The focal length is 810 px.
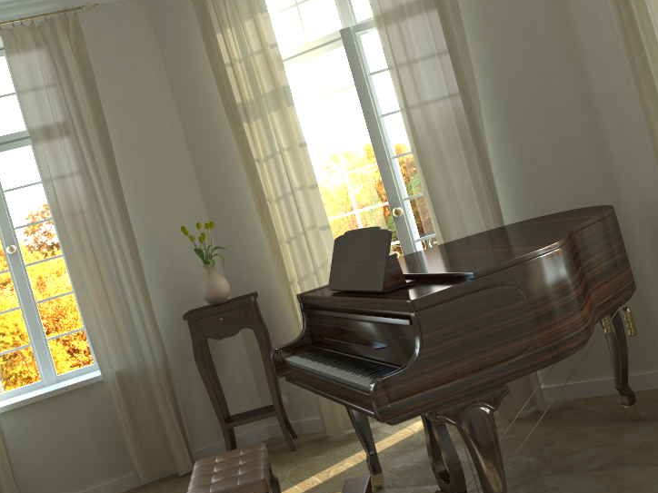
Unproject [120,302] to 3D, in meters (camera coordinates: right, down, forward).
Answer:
(-1.48, 0.40, 5.64)

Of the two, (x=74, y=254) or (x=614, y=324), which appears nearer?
(x=614, y=324)

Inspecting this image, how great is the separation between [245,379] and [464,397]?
10.5 feet

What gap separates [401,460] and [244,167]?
2.23 meters

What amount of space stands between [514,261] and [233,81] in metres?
2.99

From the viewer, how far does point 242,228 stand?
596 centimetres

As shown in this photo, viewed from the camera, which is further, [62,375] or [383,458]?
[62,375]

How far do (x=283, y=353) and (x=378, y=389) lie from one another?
146cm

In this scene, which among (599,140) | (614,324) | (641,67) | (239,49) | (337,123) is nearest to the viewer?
(641,67)

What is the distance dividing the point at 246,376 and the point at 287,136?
6.15 feet

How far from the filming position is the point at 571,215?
4.31 metres

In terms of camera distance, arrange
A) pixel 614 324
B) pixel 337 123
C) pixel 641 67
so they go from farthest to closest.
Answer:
pixel 337 123, pixel 614 324, pixel 641 67

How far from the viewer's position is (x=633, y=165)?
4653 mm

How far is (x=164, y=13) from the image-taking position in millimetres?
5925

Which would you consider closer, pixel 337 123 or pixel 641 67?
pixel 641 67

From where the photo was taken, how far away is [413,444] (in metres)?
5.10

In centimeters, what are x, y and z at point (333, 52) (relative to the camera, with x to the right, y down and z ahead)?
(3, -140, 577)

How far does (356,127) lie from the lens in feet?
19.0

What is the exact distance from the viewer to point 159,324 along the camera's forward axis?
591cm

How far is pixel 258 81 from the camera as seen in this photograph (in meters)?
5.51

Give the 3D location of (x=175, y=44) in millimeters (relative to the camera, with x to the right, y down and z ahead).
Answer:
(-1143, -1507, 5929)

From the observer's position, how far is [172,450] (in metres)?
5.69

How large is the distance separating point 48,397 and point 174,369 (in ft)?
2.98
